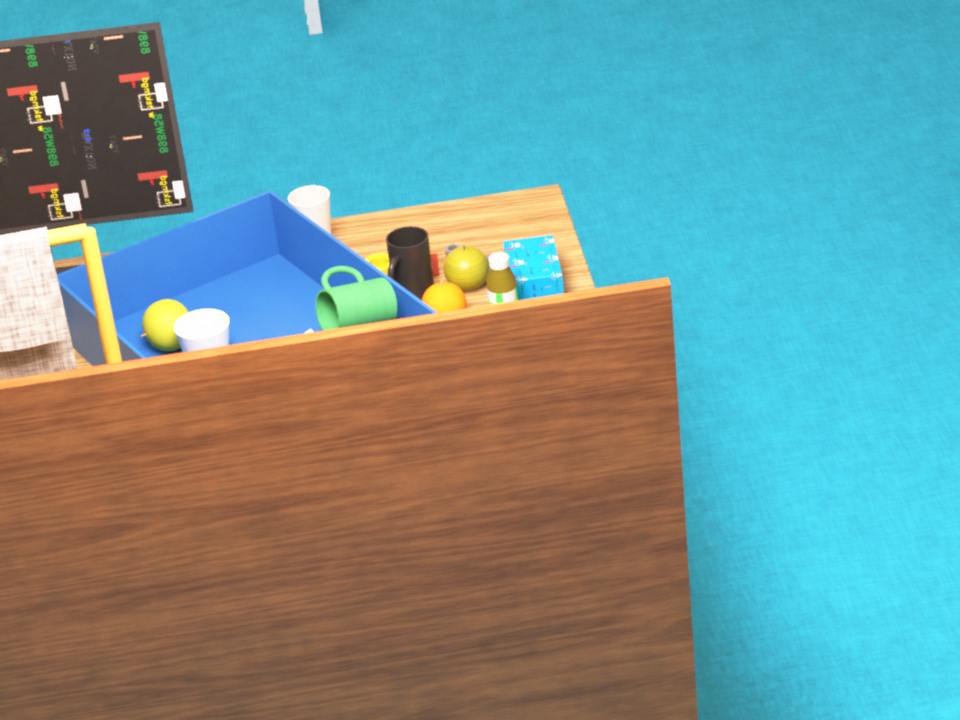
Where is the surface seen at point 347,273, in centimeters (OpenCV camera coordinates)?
(-20.9, -13.7, 398.7)

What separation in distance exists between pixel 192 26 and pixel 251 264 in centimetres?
240.5

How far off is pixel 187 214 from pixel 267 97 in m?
0.559

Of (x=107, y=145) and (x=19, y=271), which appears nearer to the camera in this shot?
(x=19, y=271)

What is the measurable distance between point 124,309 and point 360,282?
1.555 feet

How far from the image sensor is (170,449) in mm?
3290

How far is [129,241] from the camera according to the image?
554.8 cm

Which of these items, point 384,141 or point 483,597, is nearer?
point 483,597

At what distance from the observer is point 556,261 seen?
13.048 ft

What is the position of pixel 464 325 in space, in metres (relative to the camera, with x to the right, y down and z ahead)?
(-0.020, -0.044, 3.251)

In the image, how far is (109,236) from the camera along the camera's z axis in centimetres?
557.5

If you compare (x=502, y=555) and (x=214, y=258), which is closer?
(x=502, y=555)

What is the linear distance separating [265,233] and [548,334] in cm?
100.6

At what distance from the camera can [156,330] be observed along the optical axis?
12.878 ft

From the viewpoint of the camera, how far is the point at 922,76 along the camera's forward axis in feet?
19.170

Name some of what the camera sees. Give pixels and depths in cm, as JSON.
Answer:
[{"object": "box", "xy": [535, 266], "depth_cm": 397.0}]

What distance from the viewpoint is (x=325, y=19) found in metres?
6.407

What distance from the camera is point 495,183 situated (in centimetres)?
561.0
